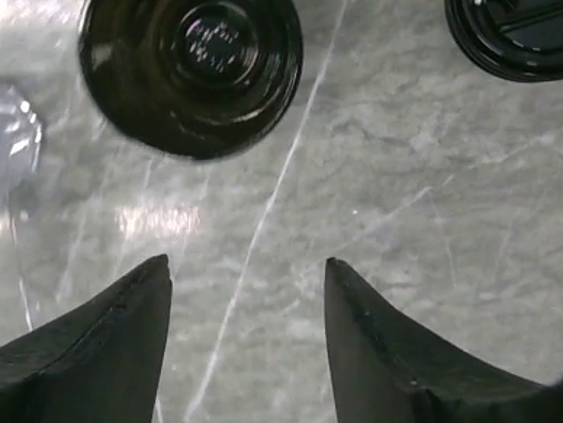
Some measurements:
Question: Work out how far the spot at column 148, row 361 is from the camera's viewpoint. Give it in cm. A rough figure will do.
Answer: 12 centimetres.

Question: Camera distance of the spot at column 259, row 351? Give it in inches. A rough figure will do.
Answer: It's 15 inches away.

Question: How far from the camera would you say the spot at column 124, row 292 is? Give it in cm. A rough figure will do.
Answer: About 11 centimetres from the camera.

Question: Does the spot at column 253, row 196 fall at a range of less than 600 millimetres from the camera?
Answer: yes

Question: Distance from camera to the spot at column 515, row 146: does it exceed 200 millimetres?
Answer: yes

